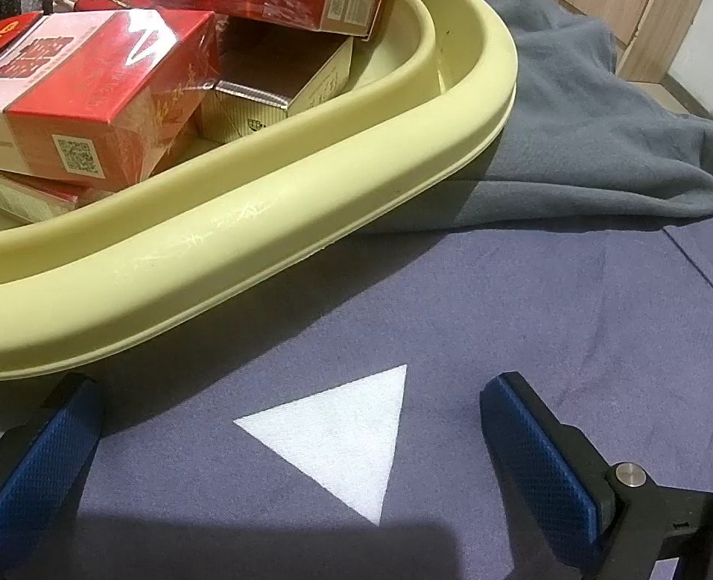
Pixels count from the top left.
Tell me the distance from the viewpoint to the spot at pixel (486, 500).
11.2 cm from the camera.

